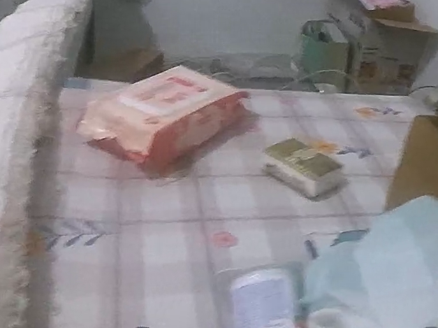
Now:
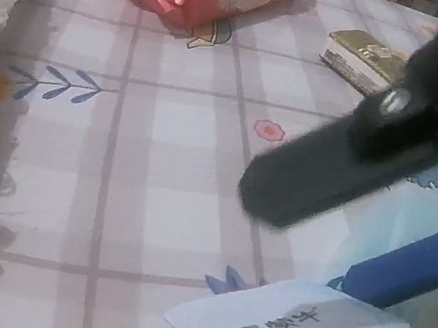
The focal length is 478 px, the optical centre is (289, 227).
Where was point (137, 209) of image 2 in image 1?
[140, 311]
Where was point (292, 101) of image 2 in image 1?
[240, 212]
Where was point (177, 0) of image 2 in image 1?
[144, 152]
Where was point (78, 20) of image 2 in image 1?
[76, 180]
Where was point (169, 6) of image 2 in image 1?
[139, 158]
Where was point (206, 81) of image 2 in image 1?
[176, 211]
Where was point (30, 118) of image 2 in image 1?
[60, 262]
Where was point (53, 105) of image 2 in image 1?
[73, 250]
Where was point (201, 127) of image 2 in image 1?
[176, 248]
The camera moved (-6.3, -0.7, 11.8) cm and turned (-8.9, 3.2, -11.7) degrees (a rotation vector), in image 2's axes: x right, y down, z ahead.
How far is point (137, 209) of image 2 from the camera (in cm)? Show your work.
Match in image 1: (140, 311)
Lens distortion: too large to triangulate
Estimated depth ≈ 22.7 cm
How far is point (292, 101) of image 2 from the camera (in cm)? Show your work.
Match in image 1: (240, 212)
Lens distortion: small
Corrected for the turn = (240, 212) rotated by (8.9, -3.2, 11.7) degrees = (224, 124)
Disparity in x = 224 - 292 = -68 px
Pixels from centre = 224 - 289 = -65 px
Depth = (focal length · move right - pixels from centre · move ahead) / disparity = (478 · (-6.3) - (-65) · 11.8) / (-68) = (-3011.4 - (-767)) / (-68) = -2244.4 / (-68) = 33.0 cm
